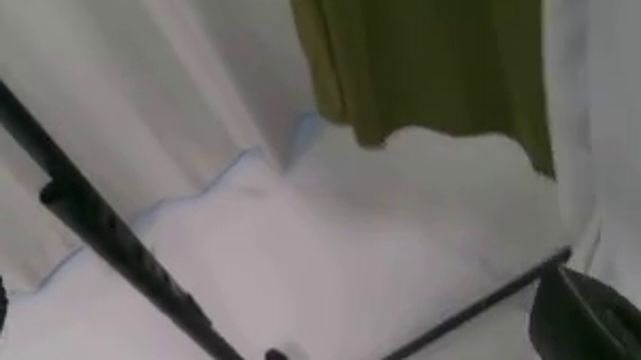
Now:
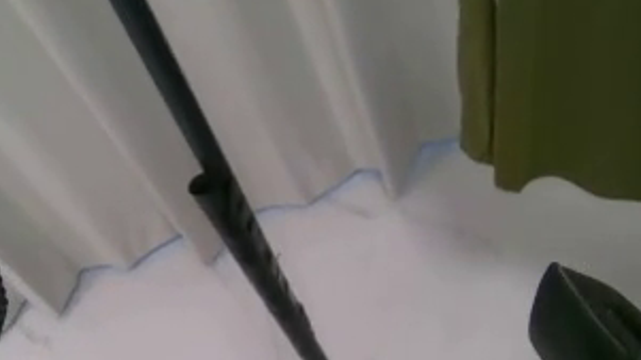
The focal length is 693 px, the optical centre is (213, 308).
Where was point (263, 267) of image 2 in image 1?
[135, 264]
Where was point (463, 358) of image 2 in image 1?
[372, 316]
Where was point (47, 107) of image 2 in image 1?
out of view
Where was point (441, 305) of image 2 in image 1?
[344, 268]
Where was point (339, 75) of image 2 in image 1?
[203, 60]
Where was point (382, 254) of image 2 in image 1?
[280, 229]
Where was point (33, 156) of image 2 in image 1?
out of view
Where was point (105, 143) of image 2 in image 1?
out of view
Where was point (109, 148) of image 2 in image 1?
out of view
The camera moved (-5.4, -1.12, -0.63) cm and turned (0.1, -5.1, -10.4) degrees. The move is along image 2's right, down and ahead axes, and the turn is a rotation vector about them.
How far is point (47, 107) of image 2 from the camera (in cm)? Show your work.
In image 1: out of view, so can't triangulate
Estimated depth ≈ 123.9 cm
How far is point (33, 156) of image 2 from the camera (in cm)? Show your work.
In image 1: out of view, so can't triangulate
Estimated depth ≈ 132.3 cm
